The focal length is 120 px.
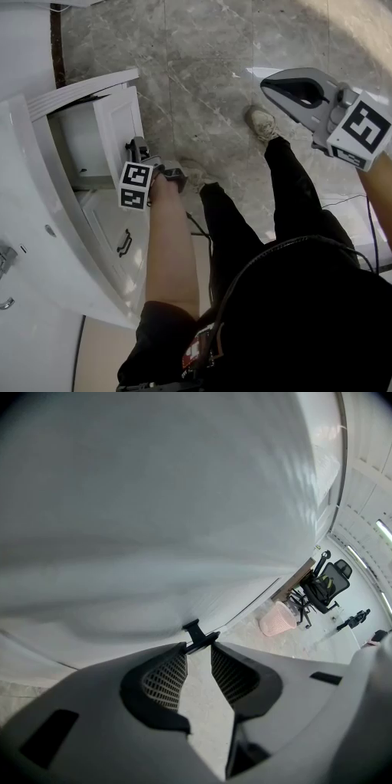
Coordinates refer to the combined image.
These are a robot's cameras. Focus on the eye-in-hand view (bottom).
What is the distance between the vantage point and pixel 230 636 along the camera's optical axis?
78.9 cm

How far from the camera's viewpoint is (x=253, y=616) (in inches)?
40.86

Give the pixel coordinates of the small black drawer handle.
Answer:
(198, 636)

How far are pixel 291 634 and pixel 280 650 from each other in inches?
17.17

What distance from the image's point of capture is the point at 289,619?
0.884 metres

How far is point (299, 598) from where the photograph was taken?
6.124 ft

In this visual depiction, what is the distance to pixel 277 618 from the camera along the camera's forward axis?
0.811m

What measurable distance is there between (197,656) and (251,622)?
0.626 metres

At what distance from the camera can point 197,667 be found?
21.76 inches

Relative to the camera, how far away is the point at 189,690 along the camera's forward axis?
46.0cm

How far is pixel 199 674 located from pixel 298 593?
256.6 centimetres

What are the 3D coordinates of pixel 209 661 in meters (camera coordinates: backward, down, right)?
(-0.598, 0.419, 0.076)

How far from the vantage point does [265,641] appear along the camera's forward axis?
879 millimetres
